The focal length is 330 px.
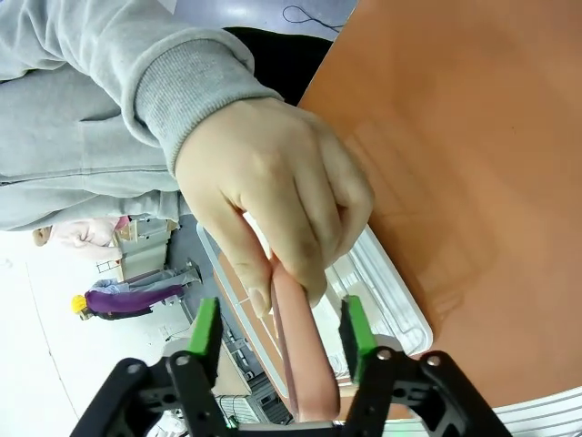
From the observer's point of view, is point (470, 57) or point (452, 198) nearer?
point (470, 57)

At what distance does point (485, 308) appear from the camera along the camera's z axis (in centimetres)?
38.0

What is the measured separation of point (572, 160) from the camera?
0.812 feet

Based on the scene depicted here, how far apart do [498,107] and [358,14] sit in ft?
0.779

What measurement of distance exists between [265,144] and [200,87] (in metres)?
0.072

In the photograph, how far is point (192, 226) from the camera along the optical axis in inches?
151.70

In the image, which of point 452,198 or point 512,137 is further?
point 452,198

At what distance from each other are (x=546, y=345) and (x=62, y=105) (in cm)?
75.6

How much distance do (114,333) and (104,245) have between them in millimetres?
3061

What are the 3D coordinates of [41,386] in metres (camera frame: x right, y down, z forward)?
(-4.060, 2.608, 3.761)

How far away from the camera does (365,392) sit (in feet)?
0.294

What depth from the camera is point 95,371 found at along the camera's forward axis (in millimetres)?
4332

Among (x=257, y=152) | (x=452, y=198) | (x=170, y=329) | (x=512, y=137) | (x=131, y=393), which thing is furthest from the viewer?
(x=170, y=329)

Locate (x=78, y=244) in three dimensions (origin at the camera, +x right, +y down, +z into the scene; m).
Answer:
(-1.832, 0.163, 2.430)

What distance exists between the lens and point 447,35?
314mm

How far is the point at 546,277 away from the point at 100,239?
9.549 feet

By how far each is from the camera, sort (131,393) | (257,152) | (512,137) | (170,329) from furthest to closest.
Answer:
(170,329) > (512,137) > (257,152) > (131,393)

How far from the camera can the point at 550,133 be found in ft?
0.850

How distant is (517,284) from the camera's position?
0.334 meters

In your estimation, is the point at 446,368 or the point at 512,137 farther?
the point at 512,137

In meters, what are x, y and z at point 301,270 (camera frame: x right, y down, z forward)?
(0.006, 0.028, 0.203)

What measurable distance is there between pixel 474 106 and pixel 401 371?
0.339m

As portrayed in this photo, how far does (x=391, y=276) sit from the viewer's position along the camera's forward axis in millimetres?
471
